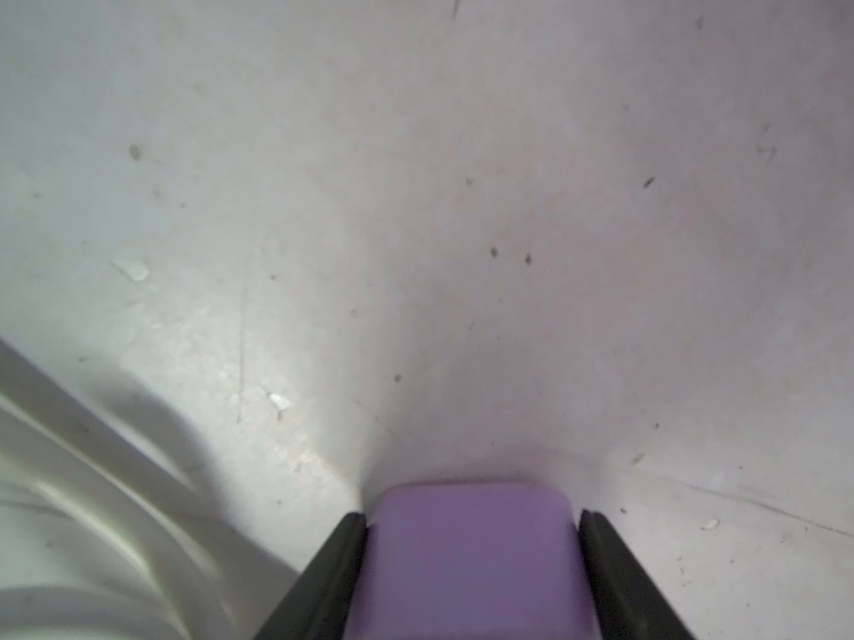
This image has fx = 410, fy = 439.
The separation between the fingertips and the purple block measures twenty-one millimetres.
